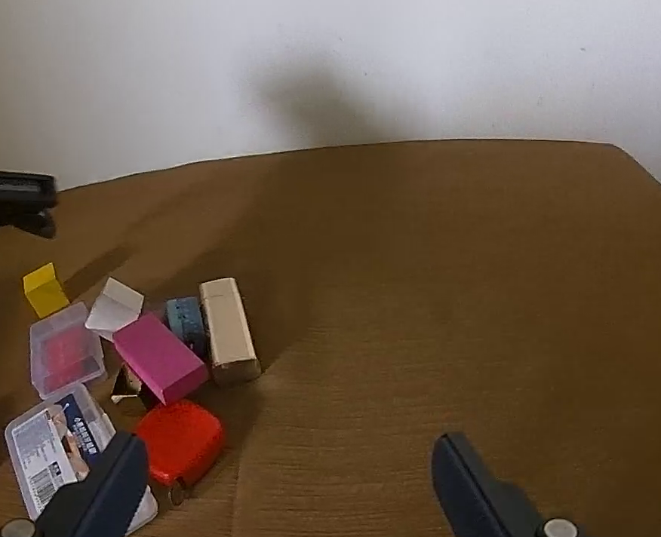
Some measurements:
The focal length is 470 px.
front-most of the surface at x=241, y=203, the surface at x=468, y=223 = the surface at x=468, y=223
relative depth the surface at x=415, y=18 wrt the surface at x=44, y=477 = 261 mm
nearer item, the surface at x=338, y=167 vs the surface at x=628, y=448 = the surface at x=628, y=448
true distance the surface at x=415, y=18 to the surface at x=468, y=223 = 240 mm
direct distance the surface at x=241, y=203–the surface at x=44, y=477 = 321 mm
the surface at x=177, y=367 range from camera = 254 mm
